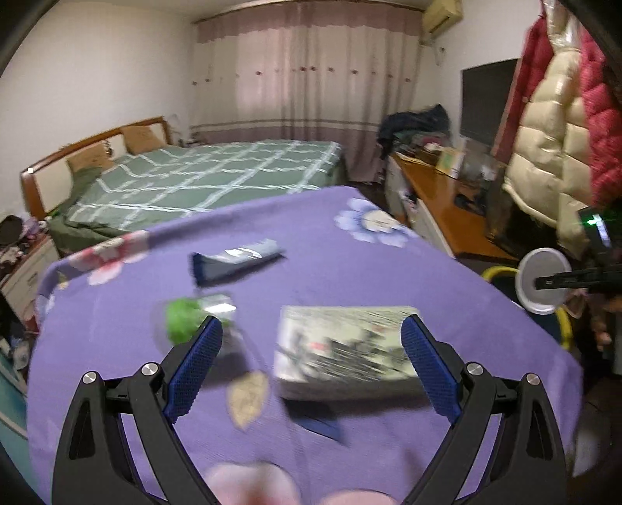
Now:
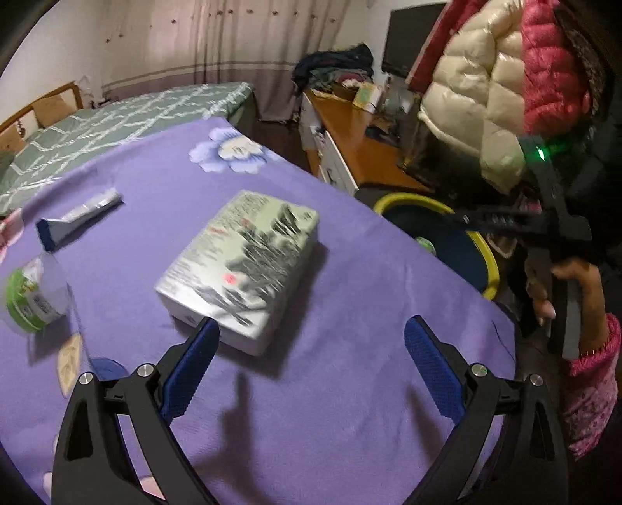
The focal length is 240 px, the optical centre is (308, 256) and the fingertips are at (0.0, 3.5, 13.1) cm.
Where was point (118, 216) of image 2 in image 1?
[282, 269]
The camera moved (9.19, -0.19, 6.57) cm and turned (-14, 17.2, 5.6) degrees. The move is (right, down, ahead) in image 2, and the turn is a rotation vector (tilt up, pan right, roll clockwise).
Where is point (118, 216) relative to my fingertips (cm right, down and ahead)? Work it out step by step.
Match in image 1: (282, 269)
Lens distortion: too large to triangulate
Estimated depth ≈ 19.7 cm
Right of the camera ≈ -20.7 cm
Down from the camera ≈ -4.3 cm
From the fingertips = (right, down, depth) - fingertips = (-20.7, -4.3, 19.7) - (0.0, 3.5, 13.1) = (-20.7, -7.8, 6.6) cm
Between the fingers? no
